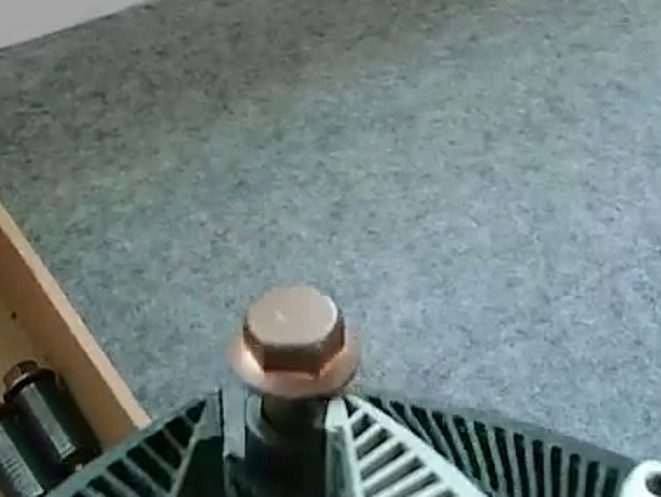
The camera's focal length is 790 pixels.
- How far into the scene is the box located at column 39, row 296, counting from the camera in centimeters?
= 26.3
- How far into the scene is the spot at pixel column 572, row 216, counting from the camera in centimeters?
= 40.7
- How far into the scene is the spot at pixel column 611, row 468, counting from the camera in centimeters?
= 13.1
